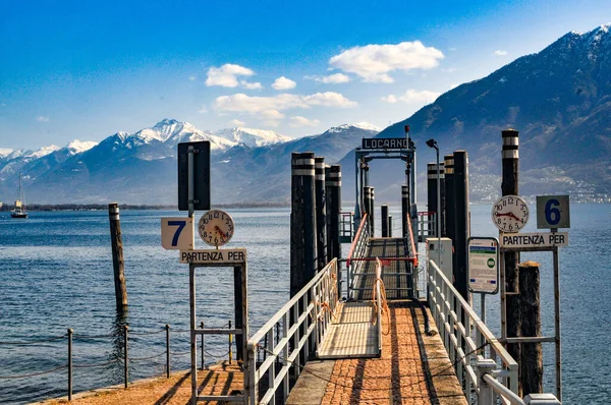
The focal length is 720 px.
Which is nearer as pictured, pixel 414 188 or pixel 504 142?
pixel 504 142

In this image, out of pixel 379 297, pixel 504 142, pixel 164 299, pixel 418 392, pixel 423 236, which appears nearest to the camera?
pixel 418 392

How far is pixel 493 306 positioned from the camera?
4381 cm

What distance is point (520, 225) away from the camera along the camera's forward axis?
11.5 meters

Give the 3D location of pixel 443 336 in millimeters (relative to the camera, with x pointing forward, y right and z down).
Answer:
(16609, 3200, 3106)

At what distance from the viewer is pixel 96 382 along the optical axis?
26.2m

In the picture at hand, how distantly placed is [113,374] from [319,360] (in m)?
15.6

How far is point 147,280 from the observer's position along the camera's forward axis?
6234 centimetres

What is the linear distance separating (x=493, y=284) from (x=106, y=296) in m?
41.8

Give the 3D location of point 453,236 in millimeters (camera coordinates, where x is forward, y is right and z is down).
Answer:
(23375, 4836, 1113)

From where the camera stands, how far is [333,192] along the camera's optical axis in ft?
99.2

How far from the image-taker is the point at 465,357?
11289 mm

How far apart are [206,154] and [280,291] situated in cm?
4249

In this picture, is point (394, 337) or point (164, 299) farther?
point (164, 299)

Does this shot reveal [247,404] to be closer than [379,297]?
Yes

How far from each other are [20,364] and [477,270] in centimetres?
2180

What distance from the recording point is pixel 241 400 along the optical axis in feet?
33.6

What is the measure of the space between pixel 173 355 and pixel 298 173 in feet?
46.8

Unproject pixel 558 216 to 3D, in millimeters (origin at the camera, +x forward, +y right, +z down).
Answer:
(11484, 4058, 220)

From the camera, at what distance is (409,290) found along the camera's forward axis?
2214 cm

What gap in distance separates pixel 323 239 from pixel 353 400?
13.0 metres

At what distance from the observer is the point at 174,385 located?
17.5 meters

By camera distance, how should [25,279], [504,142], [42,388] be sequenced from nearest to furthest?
[504,142] < [42,388] < [25,279]
